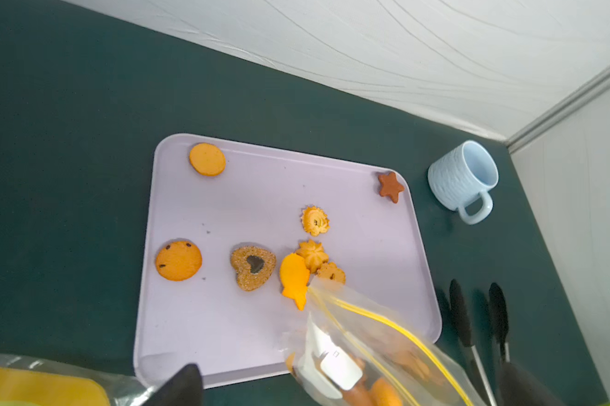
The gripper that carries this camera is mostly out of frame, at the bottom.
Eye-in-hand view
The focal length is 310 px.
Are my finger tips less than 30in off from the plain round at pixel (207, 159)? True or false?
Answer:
True
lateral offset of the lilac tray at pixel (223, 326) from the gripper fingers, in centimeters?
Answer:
Left by 13.1cm
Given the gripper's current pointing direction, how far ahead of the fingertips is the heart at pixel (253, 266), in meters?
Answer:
0.230m
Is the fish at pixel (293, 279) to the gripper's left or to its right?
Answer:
Left
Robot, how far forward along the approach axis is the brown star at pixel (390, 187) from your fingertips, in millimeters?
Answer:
411mm
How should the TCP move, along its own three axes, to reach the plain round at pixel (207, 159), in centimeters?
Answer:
Left by 17.5cm / down by 3.5cm / forward by 30.6cm
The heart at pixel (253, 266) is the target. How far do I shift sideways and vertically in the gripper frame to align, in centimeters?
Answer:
Left by 11.0cm / down by 12.9cm
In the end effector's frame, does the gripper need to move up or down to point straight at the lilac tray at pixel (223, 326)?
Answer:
Down
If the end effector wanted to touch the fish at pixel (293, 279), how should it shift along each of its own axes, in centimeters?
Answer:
Left by 6.7cm / down by 15.0cm / forward by 23.3cm
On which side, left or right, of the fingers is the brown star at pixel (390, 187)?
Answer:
Right
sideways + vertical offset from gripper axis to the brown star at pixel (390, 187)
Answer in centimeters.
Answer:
Right by 6.7cm / down by 11.4cm
